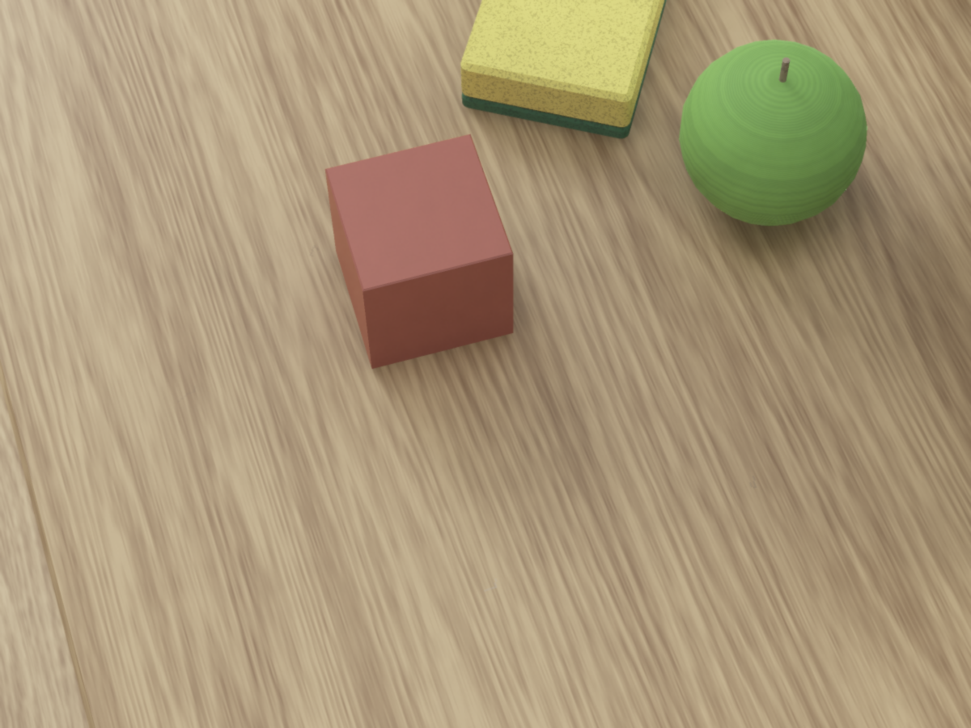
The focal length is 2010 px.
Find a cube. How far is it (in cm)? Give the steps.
Pixel: (421, 250)
Opposite edges: (398, 151), (449, 349)
Apparent size = √((449 − 398)² + (349 − 151)²) = 204 px
True size ≈ 6.9 cm
Depth = focal length × true size ÷ apparent size = 2010 × 6.9 ÷ 204 = 68.0 cm
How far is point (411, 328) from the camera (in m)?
0.67
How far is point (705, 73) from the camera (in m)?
0.69
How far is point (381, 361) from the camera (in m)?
0.68
